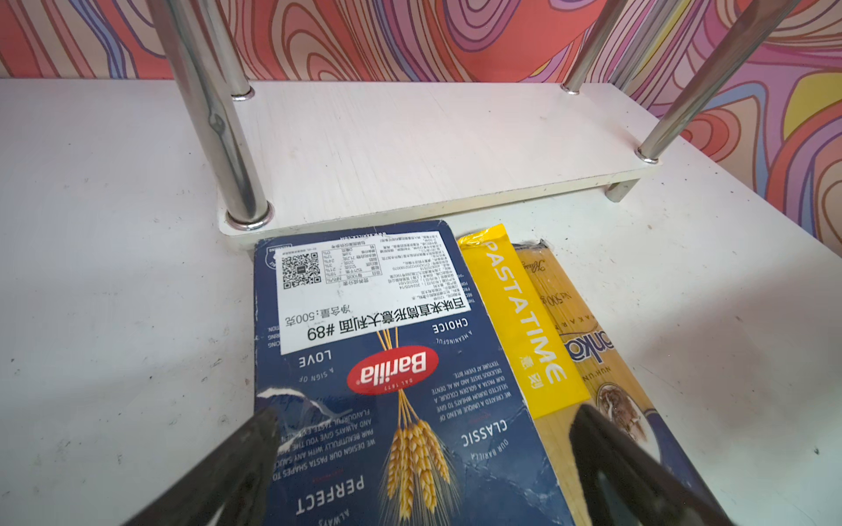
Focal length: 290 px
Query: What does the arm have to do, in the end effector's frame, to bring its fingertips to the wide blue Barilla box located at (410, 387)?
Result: left: 0.3 inches; down: 1.6 inches; forward: 1.9 inches
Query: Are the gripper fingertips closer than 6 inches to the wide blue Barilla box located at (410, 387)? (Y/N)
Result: Y
